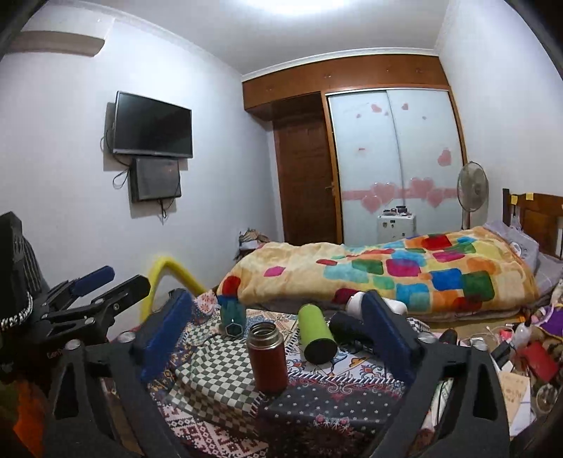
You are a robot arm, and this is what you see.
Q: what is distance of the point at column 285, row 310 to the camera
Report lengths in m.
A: 0.85
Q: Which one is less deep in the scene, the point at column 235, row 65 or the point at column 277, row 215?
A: point at column 235, row 65
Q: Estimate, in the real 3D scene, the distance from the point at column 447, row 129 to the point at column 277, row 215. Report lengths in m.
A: 2.55
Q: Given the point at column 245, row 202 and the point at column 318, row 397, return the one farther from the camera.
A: point at column 245, row 202
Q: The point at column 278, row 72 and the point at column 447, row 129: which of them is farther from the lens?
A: point at column 278, row 72
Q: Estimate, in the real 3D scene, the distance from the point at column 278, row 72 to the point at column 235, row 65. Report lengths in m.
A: 0.54
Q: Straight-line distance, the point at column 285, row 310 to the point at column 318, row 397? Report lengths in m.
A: 0.58
